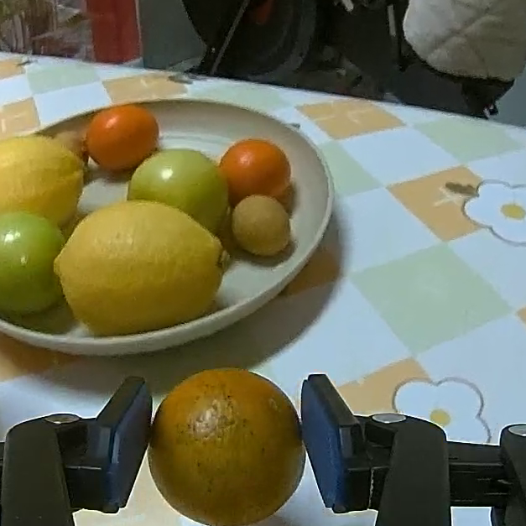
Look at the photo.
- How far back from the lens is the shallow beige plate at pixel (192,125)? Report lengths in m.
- 0.373 meters
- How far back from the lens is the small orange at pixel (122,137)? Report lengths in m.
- 0.345 meters
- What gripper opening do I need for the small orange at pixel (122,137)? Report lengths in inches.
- 1.6 inches
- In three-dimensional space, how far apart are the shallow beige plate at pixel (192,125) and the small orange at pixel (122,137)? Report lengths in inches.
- 1.9 inches
